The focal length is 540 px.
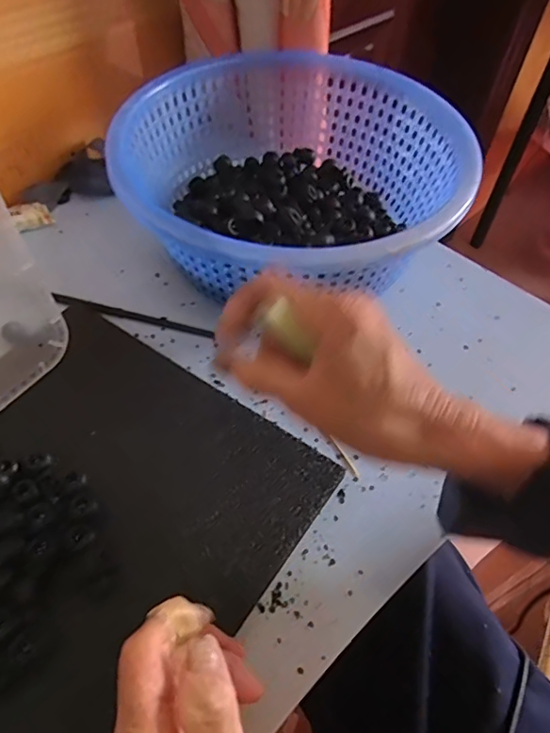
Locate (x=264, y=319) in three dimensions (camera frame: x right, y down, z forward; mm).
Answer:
(-5, -23, 268)

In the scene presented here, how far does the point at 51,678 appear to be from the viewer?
10.59 inches

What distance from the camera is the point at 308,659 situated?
0.290 metres

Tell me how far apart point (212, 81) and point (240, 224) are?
160 millimetres

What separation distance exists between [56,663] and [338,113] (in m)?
0.496

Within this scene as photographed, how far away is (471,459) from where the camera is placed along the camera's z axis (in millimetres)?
244

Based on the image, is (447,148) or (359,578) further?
(447,148)

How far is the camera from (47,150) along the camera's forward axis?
1.703 ft

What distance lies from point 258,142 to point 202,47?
0.329 feet

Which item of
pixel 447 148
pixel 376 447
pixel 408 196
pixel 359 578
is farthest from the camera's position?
pixel 408 196

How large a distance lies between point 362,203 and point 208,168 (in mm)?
154

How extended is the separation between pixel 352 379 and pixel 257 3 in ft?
1.392

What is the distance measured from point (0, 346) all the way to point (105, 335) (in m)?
0.073

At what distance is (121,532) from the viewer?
30.9 centimetres

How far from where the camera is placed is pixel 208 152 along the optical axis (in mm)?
524

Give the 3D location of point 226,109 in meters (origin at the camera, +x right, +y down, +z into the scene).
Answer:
(-0.046, -0.246, 0.521)

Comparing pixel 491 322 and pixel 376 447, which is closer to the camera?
pixel 376 447

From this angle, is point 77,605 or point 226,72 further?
point 226,72

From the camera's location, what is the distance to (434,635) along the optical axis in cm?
42.8

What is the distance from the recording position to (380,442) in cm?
24.8

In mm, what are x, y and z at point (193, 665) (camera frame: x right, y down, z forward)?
(-33, 121, 220)

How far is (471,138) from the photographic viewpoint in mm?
421

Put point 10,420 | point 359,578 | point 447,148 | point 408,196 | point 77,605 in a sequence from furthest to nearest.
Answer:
point 408,196, point 447,148, point 10,420, point 359,578, point 77,605
